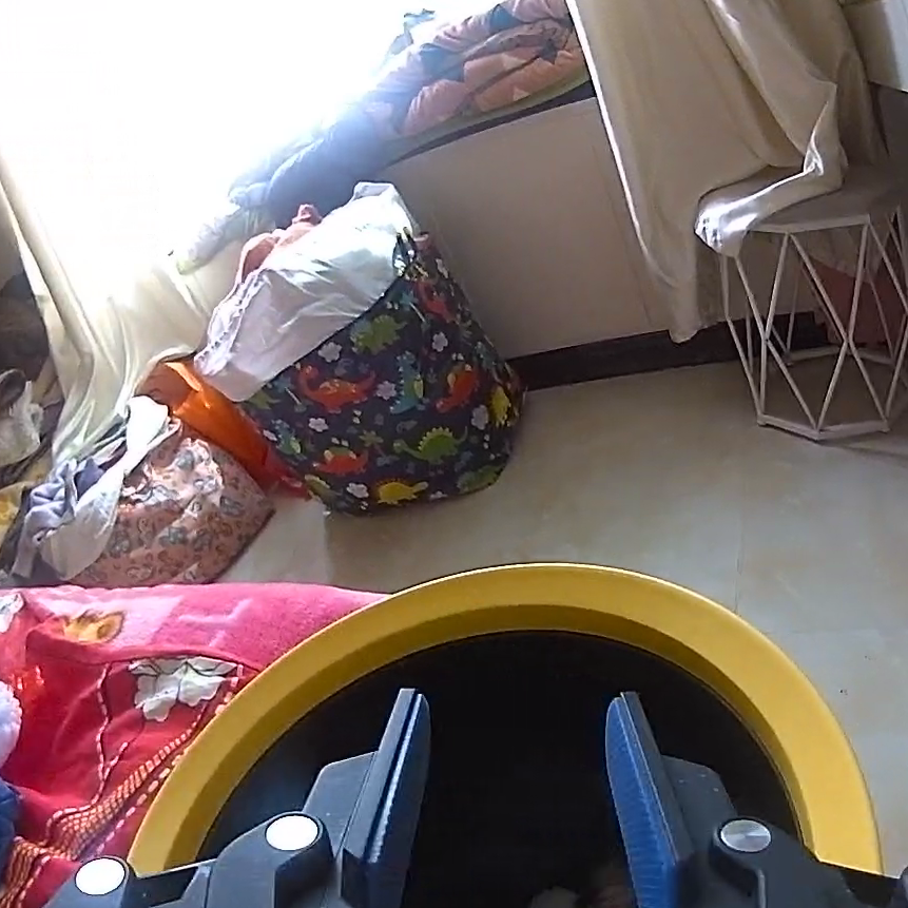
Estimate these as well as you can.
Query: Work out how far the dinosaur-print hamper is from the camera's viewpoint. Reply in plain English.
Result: From the viewpoint of this photo, the dinosaur-print hamper is 117.6 cm away.
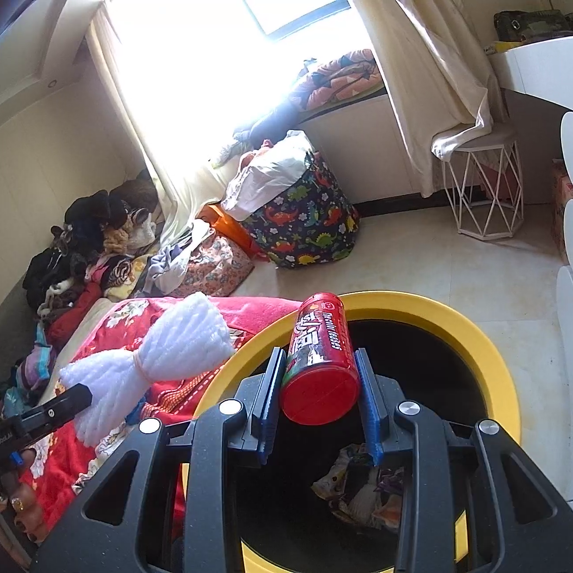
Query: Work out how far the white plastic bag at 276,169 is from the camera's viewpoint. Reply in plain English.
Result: From the viewpoint of this photo, the white plastic bag at 276,169 is 103.7 cm away.
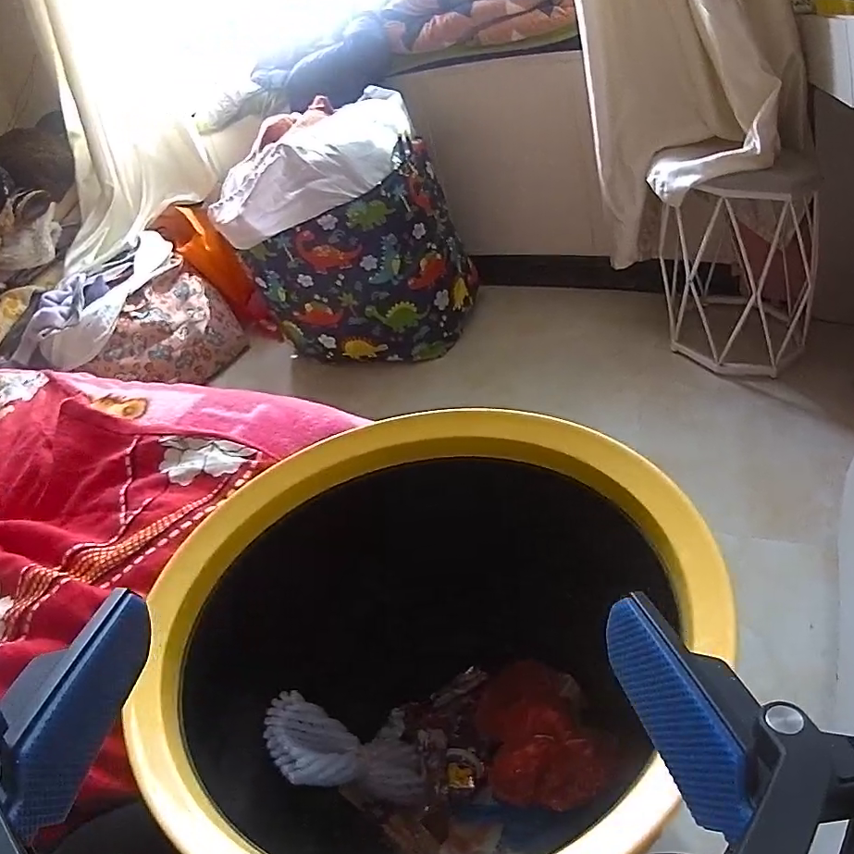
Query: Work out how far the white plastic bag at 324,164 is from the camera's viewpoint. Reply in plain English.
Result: From the viewpoint of this photo, the white plastic bag at 324,164 is 106.5 cm away.
